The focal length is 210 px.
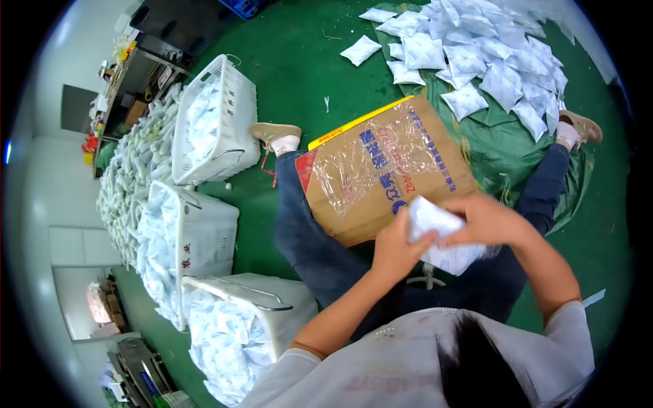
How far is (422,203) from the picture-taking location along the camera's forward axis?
28.4cm

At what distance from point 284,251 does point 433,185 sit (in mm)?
419

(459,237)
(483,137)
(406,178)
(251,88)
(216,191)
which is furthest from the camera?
(216,191)

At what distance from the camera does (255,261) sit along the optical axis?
901 mm

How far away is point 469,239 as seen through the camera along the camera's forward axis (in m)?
0.24

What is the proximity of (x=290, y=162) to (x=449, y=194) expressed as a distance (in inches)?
20.91

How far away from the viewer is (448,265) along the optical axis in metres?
0.30

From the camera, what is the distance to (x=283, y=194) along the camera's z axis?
2.192 feet

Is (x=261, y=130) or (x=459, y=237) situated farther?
(x=261, y=130)

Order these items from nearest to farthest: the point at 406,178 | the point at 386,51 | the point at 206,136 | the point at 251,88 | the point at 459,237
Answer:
1. the point at 459,237
2. the point at 406,178
3. the point at 386,51
4. the point at 206,136
5. the point at 251,88

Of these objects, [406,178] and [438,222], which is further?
[406,178]

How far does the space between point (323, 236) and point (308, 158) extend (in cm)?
23.4

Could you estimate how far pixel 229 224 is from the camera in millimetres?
936

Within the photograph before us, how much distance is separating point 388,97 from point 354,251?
0.59m

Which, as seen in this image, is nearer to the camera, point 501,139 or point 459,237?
point 459,237

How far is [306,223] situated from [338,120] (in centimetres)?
46.8

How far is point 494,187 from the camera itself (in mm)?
536

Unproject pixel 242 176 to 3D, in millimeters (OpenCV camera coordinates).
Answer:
(-424, -126, 1032)

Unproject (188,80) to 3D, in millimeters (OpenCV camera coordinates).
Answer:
(-1436, -1280, 1604)

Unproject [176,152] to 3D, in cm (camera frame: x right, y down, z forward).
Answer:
(-76.9, -25.4, 87.2)

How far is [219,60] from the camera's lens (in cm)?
77.5

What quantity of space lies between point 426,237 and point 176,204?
2.777 ft

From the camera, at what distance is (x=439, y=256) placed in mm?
296
